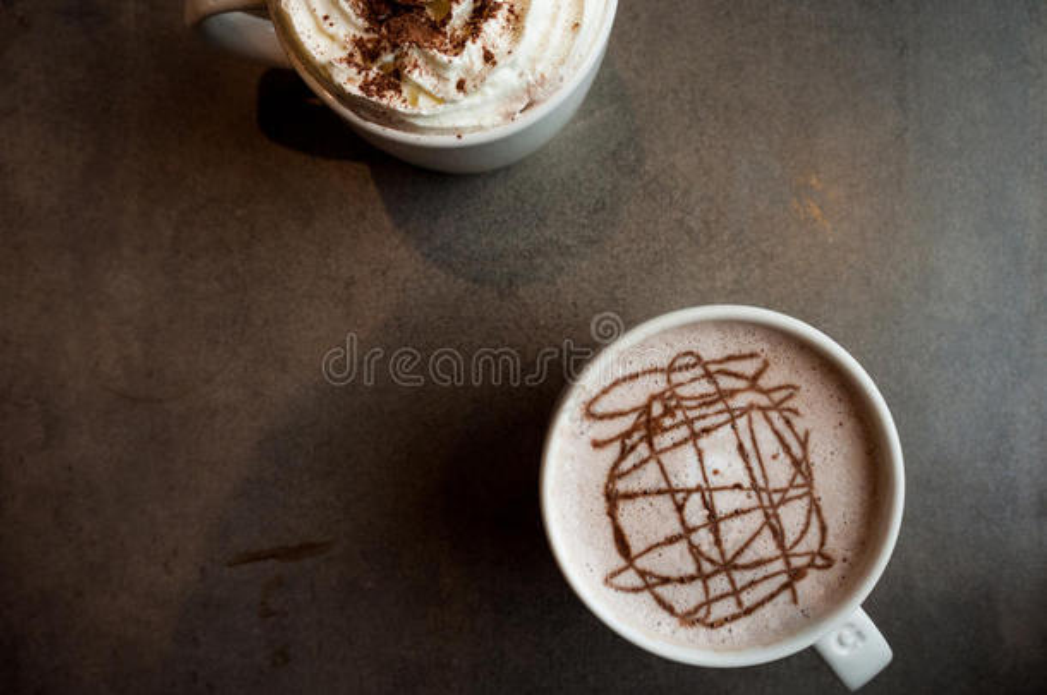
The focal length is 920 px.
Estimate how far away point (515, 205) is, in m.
0.31
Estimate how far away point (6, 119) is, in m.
0.32
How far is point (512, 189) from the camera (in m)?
0.31
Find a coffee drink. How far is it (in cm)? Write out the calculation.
Location: (713, 486)
Edge pixels: (548, 452), (881, 520)
Size in pixels = √((881 - 548)² + (520 - 452)²) = 340 px
Actual size ≈ 9.4 cm
Depth = focal length · actual size / size in pixels = 920 · 9.4 / 340 = 25.4 cm
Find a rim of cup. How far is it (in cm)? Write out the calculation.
Location: (889, 503)
Edge pixels: (680, 661), (807, 325)
Size in pixels = √((807 - 680)² + (661 - 325)²) = 359 px
Actual size ≈ 9.6 cm
Depth = focal length · actual size / size in pixels = 920 · 9.6 / 359 = 24.6 cm
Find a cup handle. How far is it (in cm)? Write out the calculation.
Location: (855, 651)
Edge pixels: (845, 620), (865, 682)
Size in pixels = √((865 - 845)² + (682 - 620)²) = 65 px
Actual size ≈ 1.9 cm
Depth = focal length · actual size / size in pixels = 920 · 1.9 / 65 = 26.9 cm
